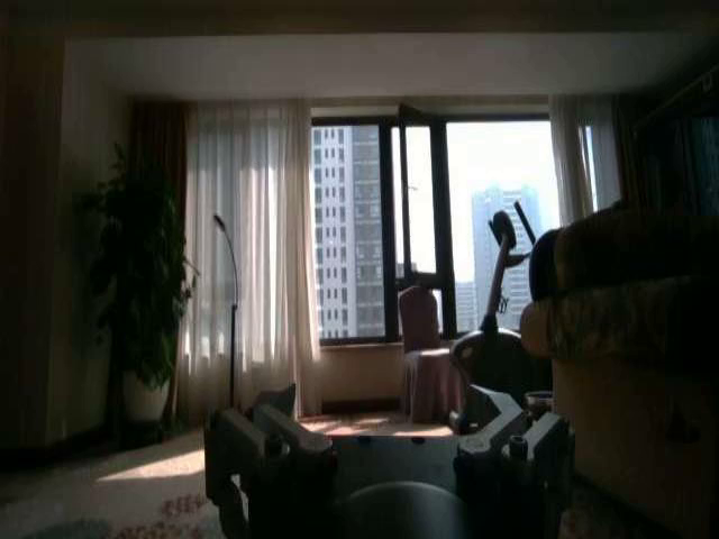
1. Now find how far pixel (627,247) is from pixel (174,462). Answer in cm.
271.6
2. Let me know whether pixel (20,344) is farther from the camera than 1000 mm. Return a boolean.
True
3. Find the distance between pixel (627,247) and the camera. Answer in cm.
171.0
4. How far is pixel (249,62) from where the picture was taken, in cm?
304.3
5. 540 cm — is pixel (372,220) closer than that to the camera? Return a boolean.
True
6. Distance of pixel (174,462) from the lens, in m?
2.333
